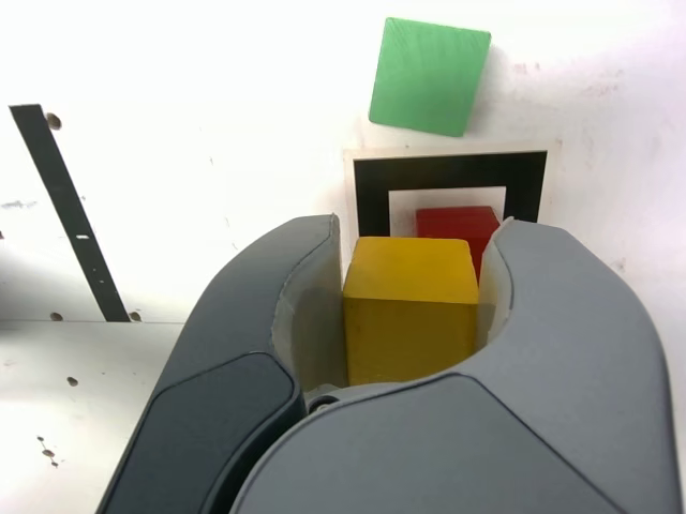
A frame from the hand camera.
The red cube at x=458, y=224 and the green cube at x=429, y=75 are 3.0 in apart.
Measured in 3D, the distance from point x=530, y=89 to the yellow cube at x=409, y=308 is 5.5 in.
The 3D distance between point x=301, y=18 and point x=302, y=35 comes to 0.3 in.
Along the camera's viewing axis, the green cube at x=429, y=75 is 6.4 in out.
